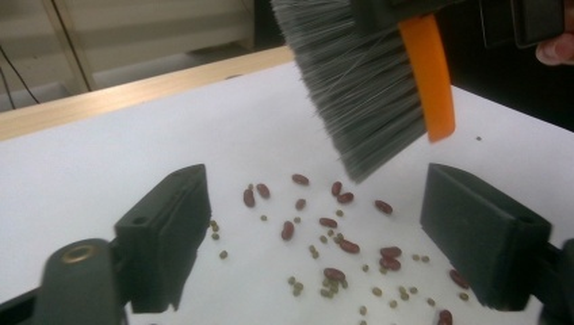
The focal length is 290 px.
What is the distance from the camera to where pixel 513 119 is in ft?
1.263

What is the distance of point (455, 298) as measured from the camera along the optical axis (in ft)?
0.650

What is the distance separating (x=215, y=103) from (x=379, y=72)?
248 mm

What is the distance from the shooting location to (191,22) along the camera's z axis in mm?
1379

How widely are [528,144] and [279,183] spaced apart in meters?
0.305

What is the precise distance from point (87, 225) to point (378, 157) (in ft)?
0.709

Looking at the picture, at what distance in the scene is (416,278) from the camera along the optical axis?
0.208 meters

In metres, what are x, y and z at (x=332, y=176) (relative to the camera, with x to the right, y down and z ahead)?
(0.043, 0.013, 0.280)

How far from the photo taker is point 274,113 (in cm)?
35.7

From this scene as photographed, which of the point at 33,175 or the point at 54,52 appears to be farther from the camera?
the point at 54,52

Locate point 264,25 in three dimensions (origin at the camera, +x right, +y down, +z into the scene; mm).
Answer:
(-112, -677, 1440)

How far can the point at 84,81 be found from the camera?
4.055 ft

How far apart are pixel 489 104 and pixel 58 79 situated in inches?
56.41

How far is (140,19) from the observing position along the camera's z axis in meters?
1.248

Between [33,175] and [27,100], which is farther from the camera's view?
[27,100]

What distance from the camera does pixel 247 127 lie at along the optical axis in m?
0.329

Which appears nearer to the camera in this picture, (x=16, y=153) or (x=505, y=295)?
(x=505, y=295)
